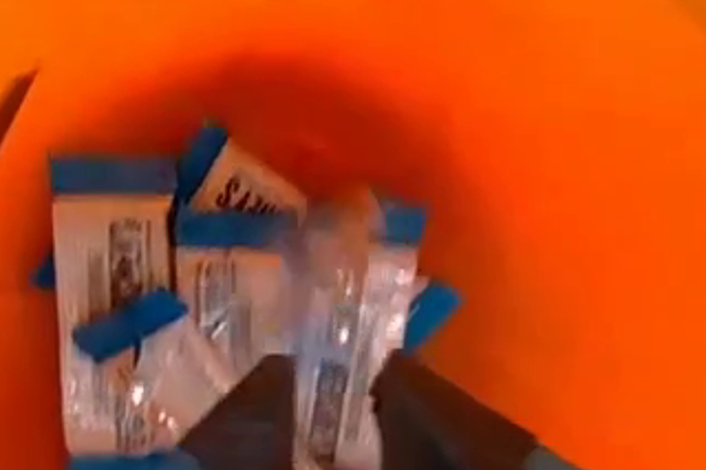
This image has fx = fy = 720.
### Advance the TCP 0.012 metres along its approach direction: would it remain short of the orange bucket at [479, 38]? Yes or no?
Yes.

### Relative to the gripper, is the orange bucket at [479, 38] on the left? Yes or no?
No.

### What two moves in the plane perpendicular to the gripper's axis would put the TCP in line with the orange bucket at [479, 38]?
Right by 0.024 metres, up by 0.048 metres.

